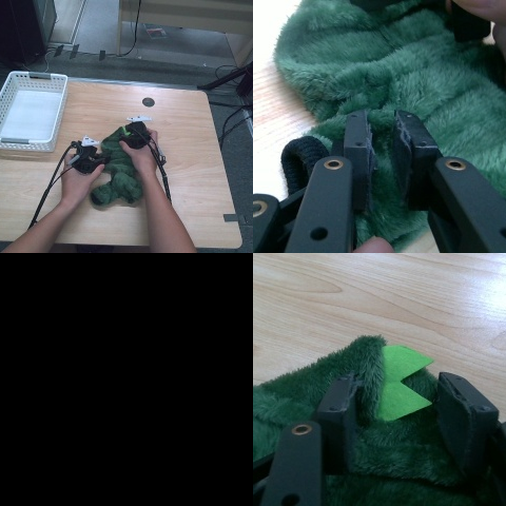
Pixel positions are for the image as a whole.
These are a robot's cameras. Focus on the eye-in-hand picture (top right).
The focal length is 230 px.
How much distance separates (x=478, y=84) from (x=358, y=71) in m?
0.08

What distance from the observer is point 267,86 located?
0.364 feet

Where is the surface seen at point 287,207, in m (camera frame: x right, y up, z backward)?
(-0.026, -0.023, -0.063)

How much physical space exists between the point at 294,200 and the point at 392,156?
0.04 meters

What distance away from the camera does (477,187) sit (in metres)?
0.06

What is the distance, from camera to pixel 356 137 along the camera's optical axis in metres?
0.08

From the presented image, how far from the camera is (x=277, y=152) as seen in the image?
9.9cm

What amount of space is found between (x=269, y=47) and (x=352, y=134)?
8.0 cm

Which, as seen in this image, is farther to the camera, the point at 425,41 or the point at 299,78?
the point at 425,41

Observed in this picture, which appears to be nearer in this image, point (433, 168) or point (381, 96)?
point (433, 168)

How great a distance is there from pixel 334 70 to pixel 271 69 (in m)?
0.04

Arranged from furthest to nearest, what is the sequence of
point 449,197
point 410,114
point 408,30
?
1. point 408,30
2. point 410,114
3. point 449,197

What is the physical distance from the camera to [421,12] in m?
0.15

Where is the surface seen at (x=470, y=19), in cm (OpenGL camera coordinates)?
(5.4, 6.5, -14.3)

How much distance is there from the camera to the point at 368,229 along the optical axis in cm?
8.3

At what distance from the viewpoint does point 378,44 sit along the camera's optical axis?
0.13 meters

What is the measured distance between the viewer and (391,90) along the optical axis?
0.11 m
